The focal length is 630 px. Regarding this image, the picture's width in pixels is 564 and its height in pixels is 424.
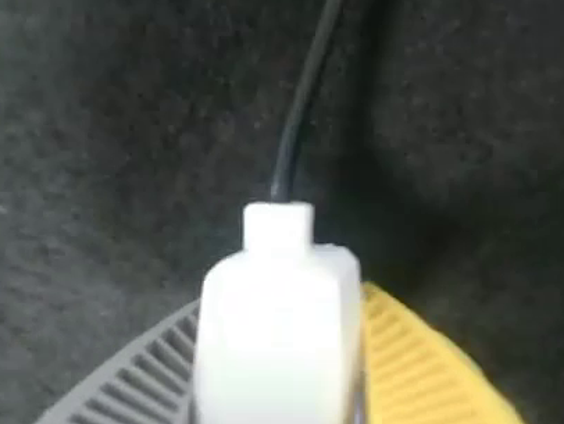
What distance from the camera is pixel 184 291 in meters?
0.121

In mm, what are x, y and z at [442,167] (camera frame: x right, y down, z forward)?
(27, -8, 108)

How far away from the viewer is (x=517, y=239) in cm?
11.1

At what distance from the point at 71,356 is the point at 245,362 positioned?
0.052 m

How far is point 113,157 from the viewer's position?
0.114 m

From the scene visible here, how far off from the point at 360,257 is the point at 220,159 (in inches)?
1.22

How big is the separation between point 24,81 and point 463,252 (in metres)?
0.083

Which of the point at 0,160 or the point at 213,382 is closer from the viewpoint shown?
the point at 213,382

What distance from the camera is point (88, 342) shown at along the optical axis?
12.7 cm

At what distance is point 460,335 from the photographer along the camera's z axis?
118mm

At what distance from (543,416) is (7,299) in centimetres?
10.7

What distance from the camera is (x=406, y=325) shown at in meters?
0.105

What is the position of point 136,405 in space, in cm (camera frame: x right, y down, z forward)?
(-2.1, 2.8, 9.3)

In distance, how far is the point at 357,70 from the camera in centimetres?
10.4

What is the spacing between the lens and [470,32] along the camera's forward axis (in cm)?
10.1

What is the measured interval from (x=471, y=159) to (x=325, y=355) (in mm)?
42

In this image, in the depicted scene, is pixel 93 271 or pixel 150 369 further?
pixel 93 271

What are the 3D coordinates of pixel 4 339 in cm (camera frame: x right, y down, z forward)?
(-5.6, 2.6, 12.9)

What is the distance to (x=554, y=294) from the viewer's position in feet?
0.372

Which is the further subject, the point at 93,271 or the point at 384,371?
the point at 93,271
